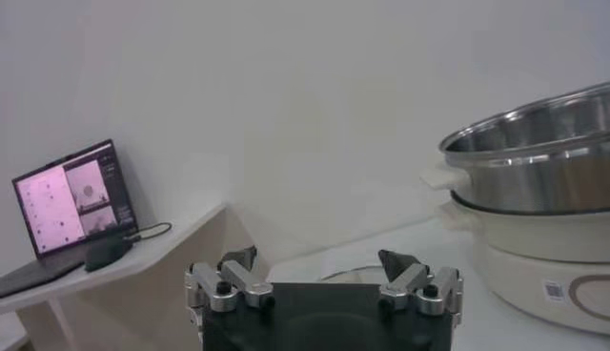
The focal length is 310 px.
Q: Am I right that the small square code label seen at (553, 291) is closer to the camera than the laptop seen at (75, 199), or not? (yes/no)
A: yes
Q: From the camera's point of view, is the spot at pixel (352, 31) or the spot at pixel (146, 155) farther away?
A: spot at pixel (146, 155)
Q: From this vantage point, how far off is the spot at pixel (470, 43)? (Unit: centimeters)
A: 65.8
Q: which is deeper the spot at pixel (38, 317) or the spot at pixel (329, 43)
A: spot at pixel (38, 317)
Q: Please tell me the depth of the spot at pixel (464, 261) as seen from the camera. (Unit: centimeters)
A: 55.2
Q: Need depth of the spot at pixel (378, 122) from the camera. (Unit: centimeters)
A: 72.7
